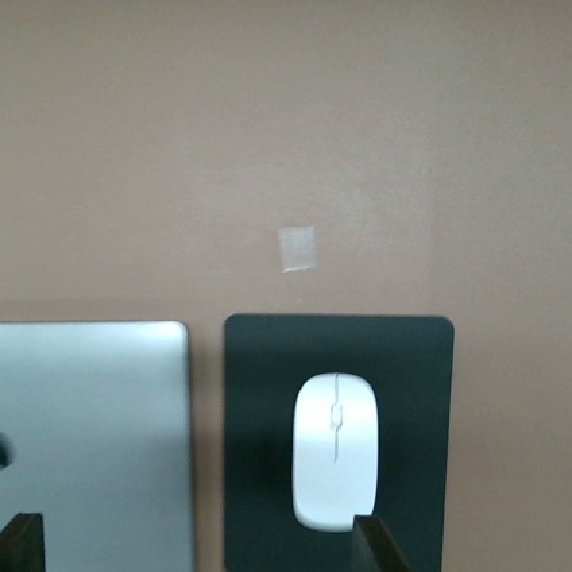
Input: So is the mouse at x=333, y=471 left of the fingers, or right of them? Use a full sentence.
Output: To center on the mouse at x=333, y=471, the arm must translate right.
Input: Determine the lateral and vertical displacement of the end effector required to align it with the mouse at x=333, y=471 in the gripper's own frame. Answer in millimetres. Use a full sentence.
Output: In the tool frame, pointing the fingers straight at the mouse at x=333, y=471 calls for a shift of 81 mm right and 55 mm down.
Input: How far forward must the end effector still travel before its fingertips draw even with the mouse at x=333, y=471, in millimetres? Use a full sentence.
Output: Ignoring sideways offset, the mouse at x=333, y=471 is ahead of the fingertips along the gripper's axis by 198 mm.
